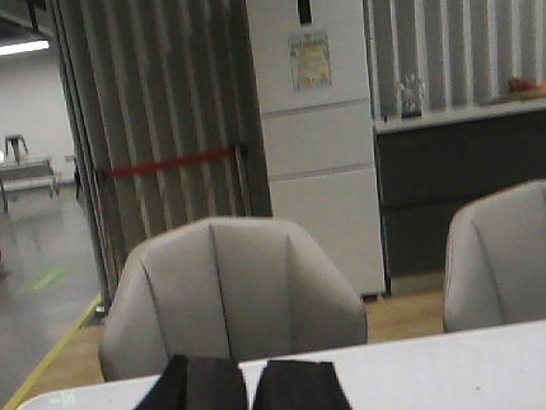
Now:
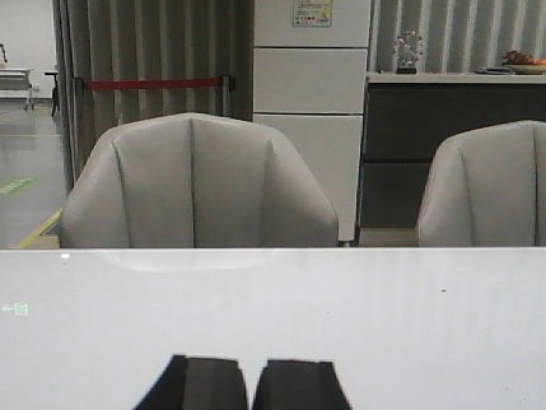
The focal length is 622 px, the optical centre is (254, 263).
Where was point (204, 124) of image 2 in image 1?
[223, 228]
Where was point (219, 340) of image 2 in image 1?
out of view
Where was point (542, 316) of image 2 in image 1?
out of view
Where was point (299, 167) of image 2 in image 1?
[320, 258]
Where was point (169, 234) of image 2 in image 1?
[204, 340]
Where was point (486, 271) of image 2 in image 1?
[518, 355]
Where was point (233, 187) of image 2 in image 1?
[259, 286]
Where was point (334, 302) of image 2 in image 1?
out of view
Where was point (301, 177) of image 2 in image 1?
[322, 268]
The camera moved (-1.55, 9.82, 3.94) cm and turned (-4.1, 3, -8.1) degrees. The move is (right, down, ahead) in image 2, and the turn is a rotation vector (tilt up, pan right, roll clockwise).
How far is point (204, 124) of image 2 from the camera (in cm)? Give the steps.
Match in image 1: (223, 228)
Lens distortion: small
With the camera's turn undone = (223, 228) rotated by (4.1, -3, 8.1) degrees = (198, 177)
Shift in y = 177 - 124 = 53 px
Pixels from centre = 177 - 263 = -86 px
Depth = (focal length * move down - pixels from centre * move ahead) / shift = (622 * 9.82 - (-86) * 3.94) / 53 = (6108.04 - (-338.84)) / 53 = 6446.88 / 53 = 121.6 cm
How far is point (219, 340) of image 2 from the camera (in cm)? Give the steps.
Match in image 1: out of view, so can't triangulate
Estimated depth: about 62.8 cm
